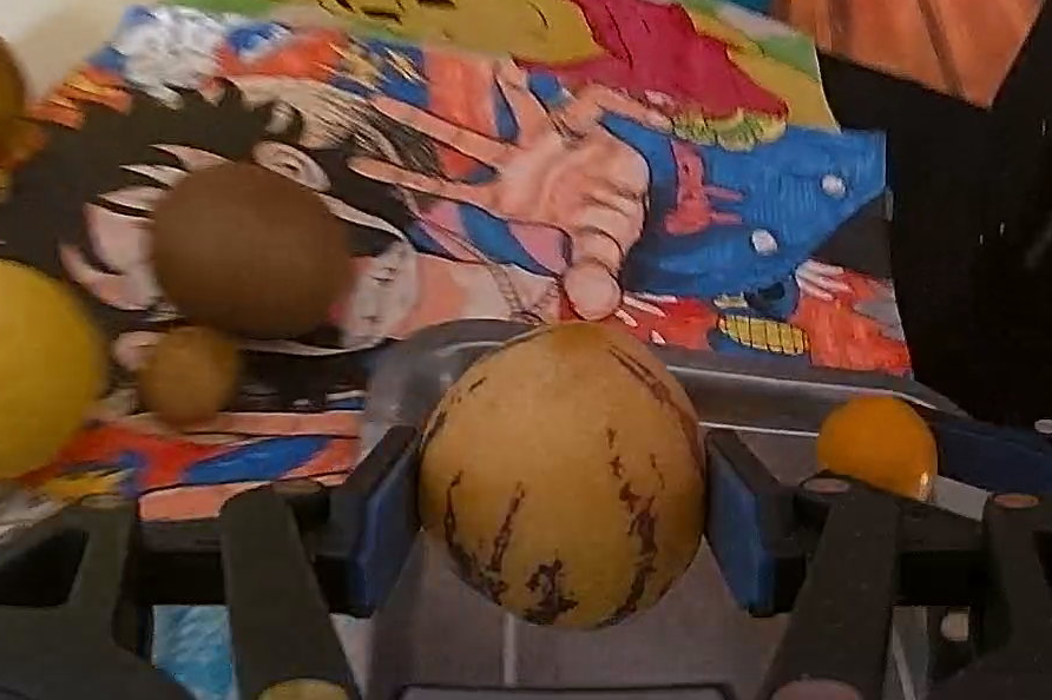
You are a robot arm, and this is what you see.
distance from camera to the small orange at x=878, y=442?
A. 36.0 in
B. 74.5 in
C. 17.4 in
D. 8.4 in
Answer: D
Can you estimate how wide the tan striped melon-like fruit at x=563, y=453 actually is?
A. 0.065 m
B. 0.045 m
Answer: B
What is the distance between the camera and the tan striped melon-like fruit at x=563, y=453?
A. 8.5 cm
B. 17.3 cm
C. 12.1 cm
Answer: C
